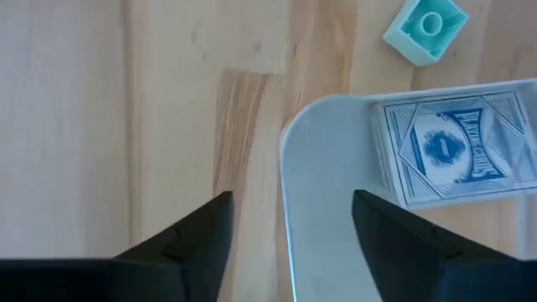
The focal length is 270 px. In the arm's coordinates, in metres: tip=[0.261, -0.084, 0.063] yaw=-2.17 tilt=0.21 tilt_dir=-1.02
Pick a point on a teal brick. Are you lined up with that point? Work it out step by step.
Teal brick: at (425, 30)
Spot straight below the gripper: (276, 163)
Offset right in the picture: about 0.088 m
Offset up in the picture: about 0.083 m
Picture right, in the arm's axes = (cos(yaw), sin(yaw)) = (cos(-2.17), sin(-2.17)) = (-0.564, -0.826)
Picture up, in the arm's axes = (-sin(yaw), cos(yaw)) = (0.826, -0.564)
Move = offset right * picture right + offset up * picture up = 0.088 * (-0.564, -0.826) + 0.083 * (0.826, -0.564) = (0.019, -0.119) m
Target = tip + move = (0.261, -0.084) + (0.019, -0.119) = (0.280, -0.203) m
Length of the move = sqrt(0.019^2 + (-0.119)^2) = 0.121 m
Lined up (within 0.02 m)? 0.121 >= 0.02, so no
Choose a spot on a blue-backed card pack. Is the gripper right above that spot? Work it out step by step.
Blue-backed card pack: at (444, 151)
Spot straight below the gripper: (276, 163)
Offset right in the picture: about 0.096 m
Offset up in the picture: about 0.012 m
Picture right, in the arm's axes = (cos(yaw), sin(yaw)) = (cos(-2.17), sin(-2.17)) = (-0.564, -0.826)
Picture up, in the arm's axes = (-sin(yaw), cos(yaw)) = (0.826, -0.564)
Move = offset right * picture right + offset up * picture up = 0.096 * (-0.564, -0.826) + 0.012 * (0.826, -0.564) = (-0.044, -0.086) m
Target = tip + move = (0.261, -0.084) + (-0.044, -0.086) = (0.217, -0.170) m
Length of the move = sqrt((-0.044)^2 + (-0.086)^2) = 0.097 m
Lined up (within 0.02 m)? 0.097 >= 0.02, so no
